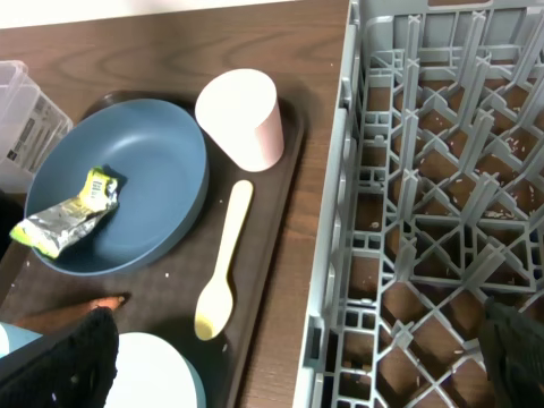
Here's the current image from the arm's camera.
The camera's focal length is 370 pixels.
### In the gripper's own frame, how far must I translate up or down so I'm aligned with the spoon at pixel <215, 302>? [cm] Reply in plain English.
The up/down offset of the spoon at pixel <215, 302> from the tool axis, in the gripper's own frame, is 15.0 centimeters down.

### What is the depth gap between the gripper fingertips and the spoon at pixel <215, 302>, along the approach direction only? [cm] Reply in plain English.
The approach depth from the fingertips to the spoon at pixel <215, 302> is about 19.4 centimeters.

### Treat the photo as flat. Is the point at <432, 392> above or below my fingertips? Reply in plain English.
The point at <432, 392> appears below the fingertips in the photo.

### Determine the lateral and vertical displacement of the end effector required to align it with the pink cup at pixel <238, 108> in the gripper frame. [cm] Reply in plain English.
To point right at the pink cup at pixel <238, 108>, I need to shift 5.1 centimeters to the left and 0.8 centimeters up.

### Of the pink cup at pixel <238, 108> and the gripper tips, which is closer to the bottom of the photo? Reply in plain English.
The gripper tips are nearer the bottom of the photo than the pink cup at pixel <238, 108>.

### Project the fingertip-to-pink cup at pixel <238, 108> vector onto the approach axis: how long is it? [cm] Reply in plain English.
Depth-wise, along the approach, the pink cup at pixel <238, 108> lies in front of the fingers by 28.1 centimeters.

